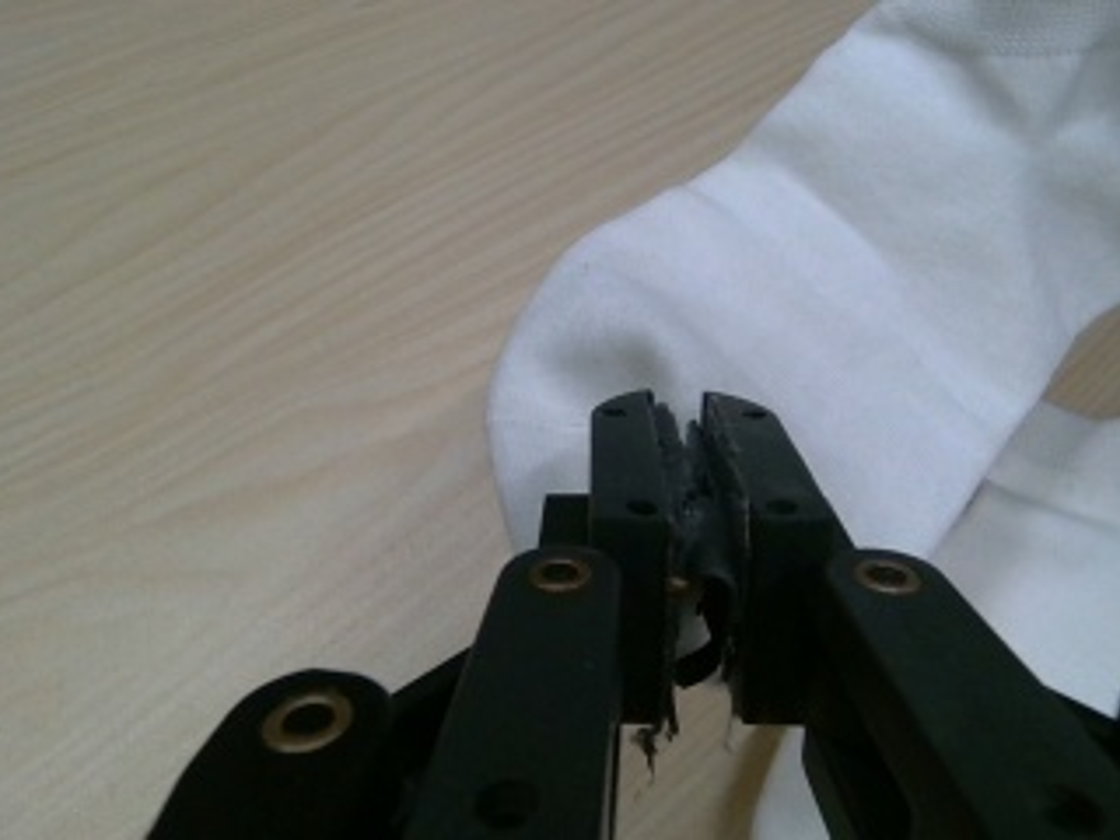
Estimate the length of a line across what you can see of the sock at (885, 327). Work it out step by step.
Real size ≈ 7.7 cm
Endpoints: (742, 148), (989, 458)
Size in pixels = √((989 - 742)² + (458 - 148)²) = 396 px
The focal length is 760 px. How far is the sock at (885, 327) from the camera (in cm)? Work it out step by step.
Depth = focal length × real size / size in pixels = 760 × 7.7 / 396 = 14.8 cm
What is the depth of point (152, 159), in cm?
24.2
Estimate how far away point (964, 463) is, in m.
0.130
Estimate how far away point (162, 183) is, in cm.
23.6
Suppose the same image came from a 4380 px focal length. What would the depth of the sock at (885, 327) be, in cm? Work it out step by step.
Depth = focal length × real size / size in pixels = 4380 × 7.7 / 396 = 85.2 cm
